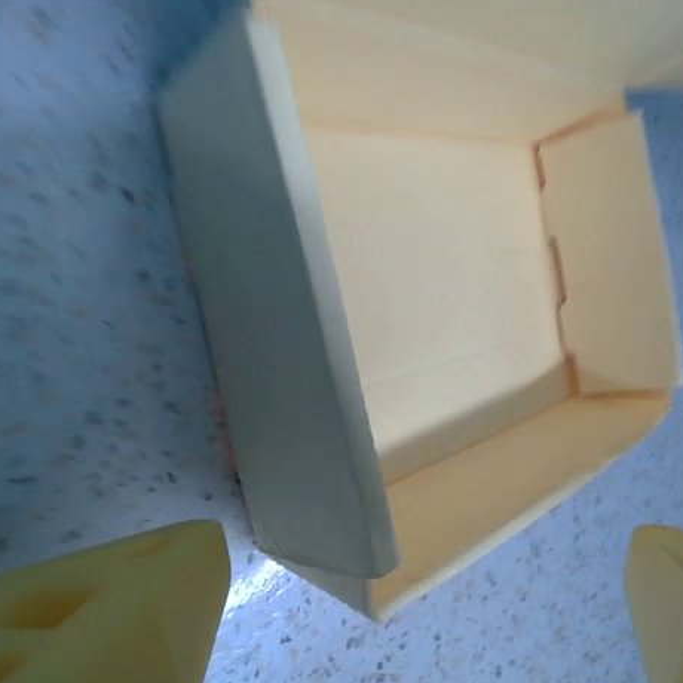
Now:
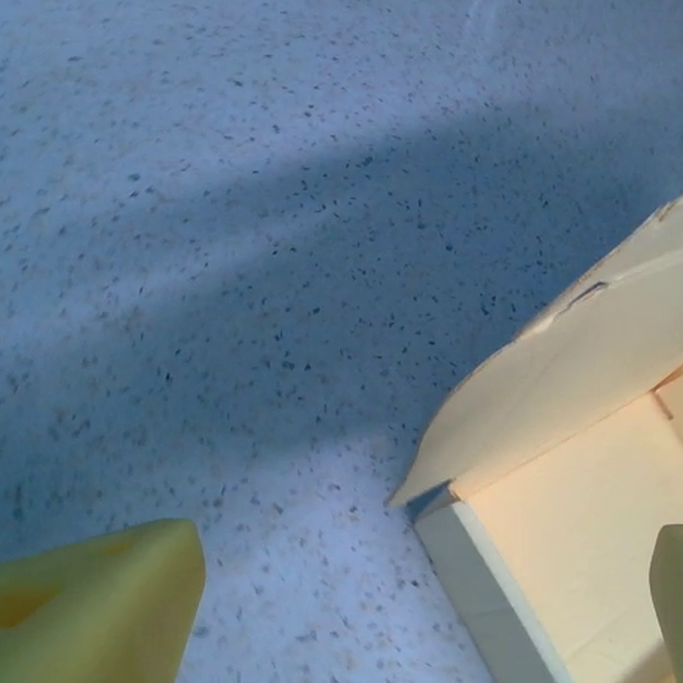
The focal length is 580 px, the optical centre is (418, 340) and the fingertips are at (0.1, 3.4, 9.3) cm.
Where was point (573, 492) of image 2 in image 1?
[408, 202]
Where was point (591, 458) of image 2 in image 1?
[443, 177]
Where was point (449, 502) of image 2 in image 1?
[240, 6]
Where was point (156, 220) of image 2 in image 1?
out of view
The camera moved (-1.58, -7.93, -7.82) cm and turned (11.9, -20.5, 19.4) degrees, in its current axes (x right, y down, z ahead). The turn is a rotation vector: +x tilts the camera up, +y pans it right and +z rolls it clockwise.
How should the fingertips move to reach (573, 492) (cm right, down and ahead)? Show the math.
Match in image 1: (408, 202)
Lens distortion: small
Corrected for the turn = (408, 202) rotated by (-11.9, 20.5, -19.4) degrees = (590, 296)
Parallax in y = 296 − 492 = -196 px
Pixels from centre = 296 − 340 = -44 px
Depth = (focal length × move down − pixels from centre × move ahead) / parallax = (580 × (-7.93) − (-44) × (-7.82)) / (-196) = (-4599.4 − 344.08) / (-196) = -4943.48 / (-196) = 25.2 cm
Right of the camera = (x − centre x) × depth / focal length = (573 − 418) × 25.2 / 580 = 6.7 cm
Down from the camera = (y − centre y) × depth / focal length = (492 − 340) × 25.2 / 580 = 6.6 cm
From the fingertips = (right, down, depth) − fingertips = (6.7, 6.6, 25.2) − (0.1, 3.4, 9.3) = (6.6, 3.2, 15.9) cm
Between the fingers? no
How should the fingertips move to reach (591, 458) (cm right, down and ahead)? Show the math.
Match in image 1: (443, 177)
Lens distortion: small
Corrected for the turn = (443, 177) rotated by (-11.9, 20.5, -19.4) degrees = (616, 259)
Parallax in y = 259 − 458 = -199 px
Pixels from centre = 259 − 340 = -81 px
Depth = (focal length × move down − pixels from centre × move ahead) / parallax = (580 × (-7.93) − (-81) × (-7.82)) / (-199) = (-4599.4 − 633.42) / (-199) = -5232.82 / (-199) = 26.3 cm
Right of the camera = (x − centre x) × depth / focal length = (591 − 418) × 26.3 / 580 = 7.8 cm
Down from the camera = (y − centre y) × depth / focal length = (458 − 340) × 26.3 / 580 = 5.4 cm
From the fingertips = (right, down, depth) − fingertips = (7.8, 5.4, 26.3) − (0.1, 3.4, 9.3) = (7.7, 2.0, 17.0) cm
Between the fingers? no
